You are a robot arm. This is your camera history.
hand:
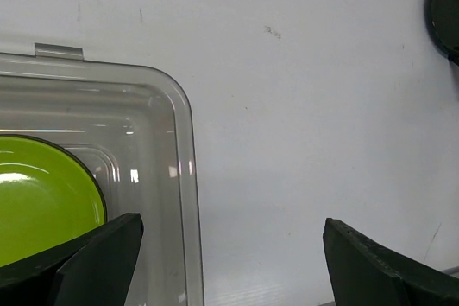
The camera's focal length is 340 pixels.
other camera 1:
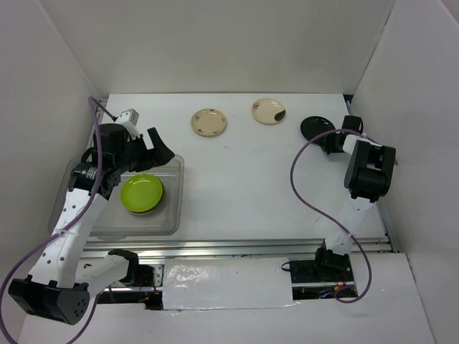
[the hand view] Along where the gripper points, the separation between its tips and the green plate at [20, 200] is 0.095 m.
